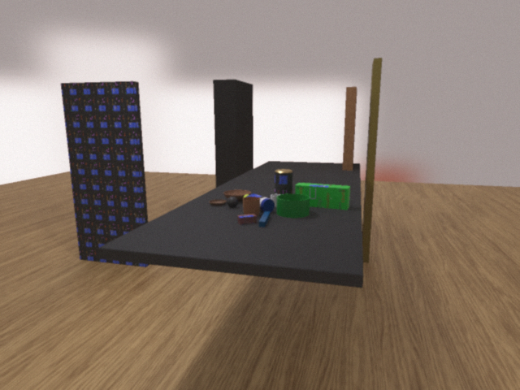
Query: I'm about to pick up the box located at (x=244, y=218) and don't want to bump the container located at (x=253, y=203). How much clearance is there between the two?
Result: 4 cm
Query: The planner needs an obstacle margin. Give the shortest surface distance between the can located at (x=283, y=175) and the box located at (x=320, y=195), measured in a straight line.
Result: 2 cm
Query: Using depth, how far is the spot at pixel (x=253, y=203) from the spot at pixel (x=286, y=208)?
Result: 11 cm
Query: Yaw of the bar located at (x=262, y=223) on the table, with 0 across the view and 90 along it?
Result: 81 deg
